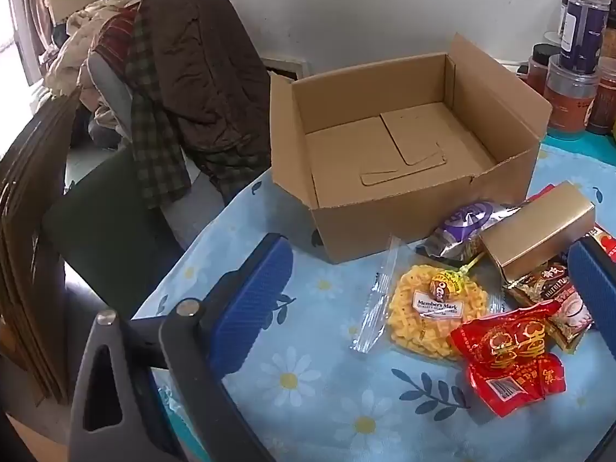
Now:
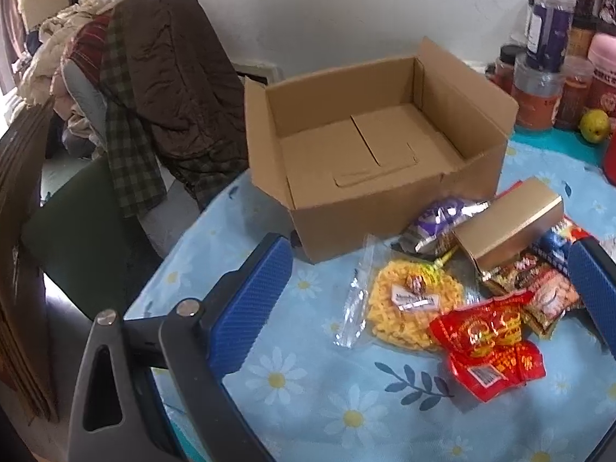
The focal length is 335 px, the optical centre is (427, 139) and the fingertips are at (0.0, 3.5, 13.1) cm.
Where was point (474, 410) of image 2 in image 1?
[490, 423]
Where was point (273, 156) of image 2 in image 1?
[297, 153]
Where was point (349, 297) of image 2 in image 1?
[370, 300]
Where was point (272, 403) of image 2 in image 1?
[281, 404]
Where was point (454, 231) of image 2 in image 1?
[481, 236]
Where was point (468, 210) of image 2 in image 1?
[497, 214]
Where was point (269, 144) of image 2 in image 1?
[294, 140]
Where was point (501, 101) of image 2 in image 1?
[534, 102]
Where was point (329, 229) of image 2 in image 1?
[353, 229]
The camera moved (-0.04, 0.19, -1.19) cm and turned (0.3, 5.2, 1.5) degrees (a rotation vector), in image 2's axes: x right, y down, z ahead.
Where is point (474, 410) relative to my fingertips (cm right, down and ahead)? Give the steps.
In image 1: (490, 423)
Lens distortion: too large to triangulate
Depth ≈ 19.5 cm
Right of the camera ≈ 3.7 cm
Down from the camera ≈ 21.1 cm
Offset = (right, down, depth) - fingertips = (3.7, 21.1, 19.5) - (0.0, 3.5, 13.1) = (3.7, 17.6, 6.4) cm
Between the fingers? no
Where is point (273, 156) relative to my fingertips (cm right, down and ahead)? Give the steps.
In image 1: (297, 153)
Lens distortion: too large to triangulate
Depth ≈ 29.8 cm
Right of the camera ≈ -14.8 cm
Down from the camera ≈ 1.7 cm
Offset = (right, down, depth) - fingertips = (-14.8, 1.7, 29.8) - (0.0, 3.5, 13.1) = (-14.8, -1.8, 16.7) cm
Between the fingers? no
